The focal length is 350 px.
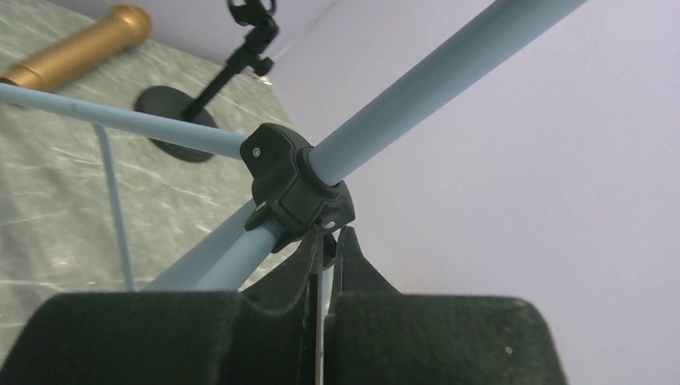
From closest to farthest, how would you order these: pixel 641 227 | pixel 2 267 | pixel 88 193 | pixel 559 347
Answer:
pixel 2 267, pixel 88 193, pixel 641 227, pixel 559 347

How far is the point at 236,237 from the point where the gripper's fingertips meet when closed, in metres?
0.043

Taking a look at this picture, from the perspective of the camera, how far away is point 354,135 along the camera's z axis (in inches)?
5.62

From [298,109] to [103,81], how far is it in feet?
1.290

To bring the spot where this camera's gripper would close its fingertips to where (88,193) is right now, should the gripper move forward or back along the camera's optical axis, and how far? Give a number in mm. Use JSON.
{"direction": "forward", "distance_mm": 170}

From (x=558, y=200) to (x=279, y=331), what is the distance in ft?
1.925

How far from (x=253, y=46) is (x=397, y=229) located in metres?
0.401

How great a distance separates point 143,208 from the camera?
356mm

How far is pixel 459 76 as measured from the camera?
4.94 inches

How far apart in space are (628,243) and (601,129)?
16.7 centimetres

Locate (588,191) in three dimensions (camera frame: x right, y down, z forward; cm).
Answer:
(35.9, 0.1, 51.0)

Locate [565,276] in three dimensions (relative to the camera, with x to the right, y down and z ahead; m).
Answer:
(0.335, 0.130, 0.526)

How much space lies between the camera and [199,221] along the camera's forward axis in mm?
403

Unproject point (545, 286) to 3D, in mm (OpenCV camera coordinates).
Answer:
(311, 149, 538)

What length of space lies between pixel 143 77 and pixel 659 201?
2.365ft

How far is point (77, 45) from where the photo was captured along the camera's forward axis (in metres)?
0.362

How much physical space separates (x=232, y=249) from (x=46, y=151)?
28.6 centimetres

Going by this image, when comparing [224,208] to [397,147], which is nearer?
[224,208]

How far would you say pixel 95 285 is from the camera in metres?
0.283

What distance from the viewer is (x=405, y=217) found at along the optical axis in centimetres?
64.3

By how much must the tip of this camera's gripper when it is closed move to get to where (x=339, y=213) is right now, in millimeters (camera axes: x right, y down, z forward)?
(3, -8, 10)

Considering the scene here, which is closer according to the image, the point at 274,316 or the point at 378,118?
the point at 274,316

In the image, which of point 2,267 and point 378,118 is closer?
point 378,118

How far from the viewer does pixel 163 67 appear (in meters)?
0.505

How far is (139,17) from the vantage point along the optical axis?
17.78 inches

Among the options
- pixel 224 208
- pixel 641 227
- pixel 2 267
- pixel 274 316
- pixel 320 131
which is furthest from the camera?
pixel 320 131

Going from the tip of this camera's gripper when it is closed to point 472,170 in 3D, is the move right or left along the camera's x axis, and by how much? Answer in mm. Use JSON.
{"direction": "right", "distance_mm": 220}
